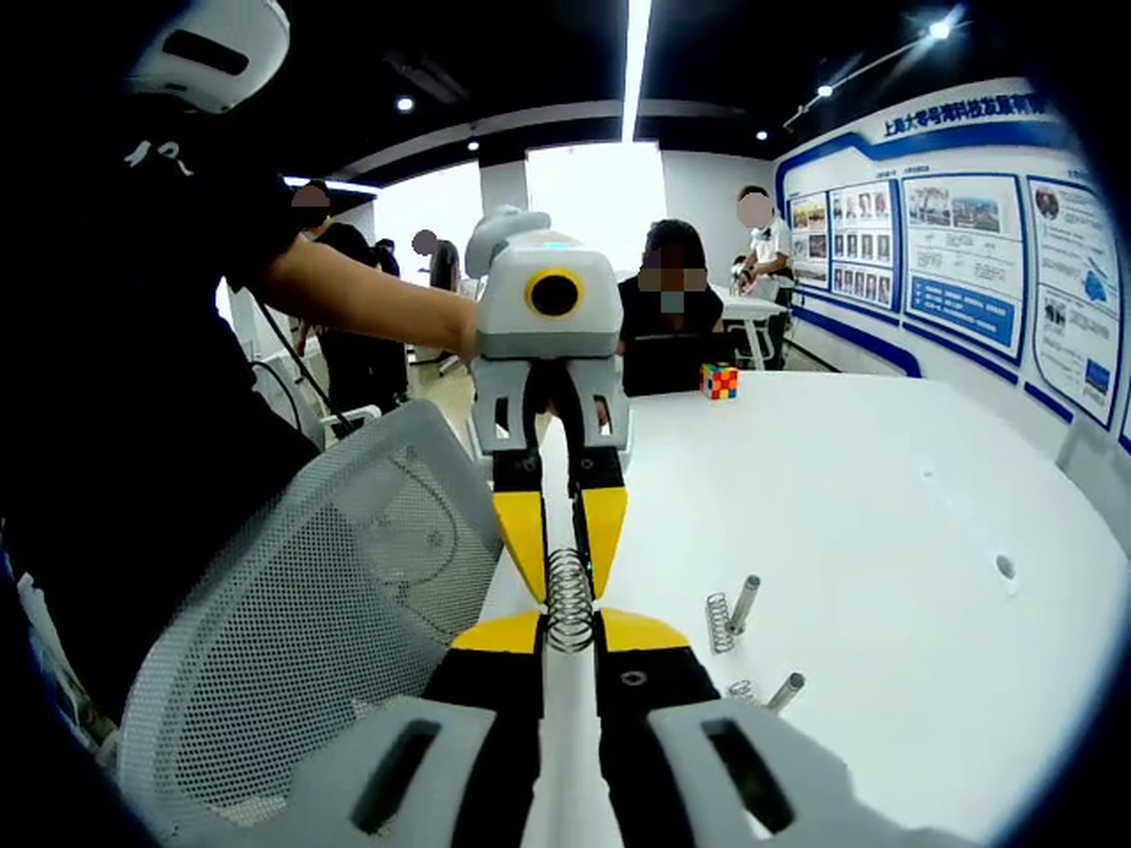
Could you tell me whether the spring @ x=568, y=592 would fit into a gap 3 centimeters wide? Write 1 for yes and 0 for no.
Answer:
1
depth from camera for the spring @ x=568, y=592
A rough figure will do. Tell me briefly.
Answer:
It's about 13 centimeters away.
